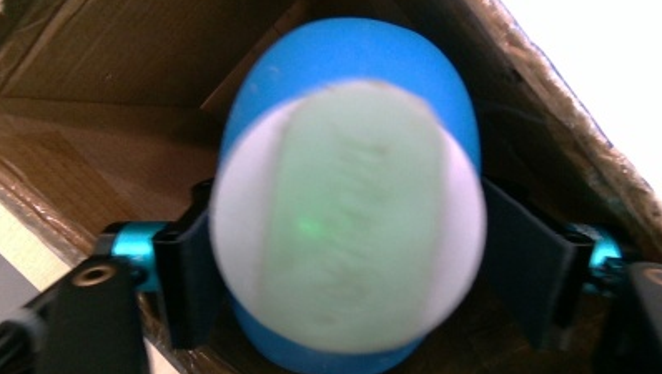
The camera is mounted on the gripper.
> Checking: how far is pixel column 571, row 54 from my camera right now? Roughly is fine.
Roughly 22 centimetres.
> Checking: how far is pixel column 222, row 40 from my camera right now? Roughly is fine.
Roughly 18 centimetres.
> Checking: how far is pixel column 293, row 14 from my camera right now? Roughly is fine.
Roughly 21 centimetres.
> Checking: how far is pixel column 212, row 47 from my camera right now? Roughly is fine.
Roughly 18 centimetres.
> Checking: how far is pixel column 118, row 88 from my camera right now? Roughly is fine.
Roughly 14 centimetres.
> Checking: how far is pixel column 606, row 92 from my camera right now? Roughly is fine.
Roughly 22 centimetres.
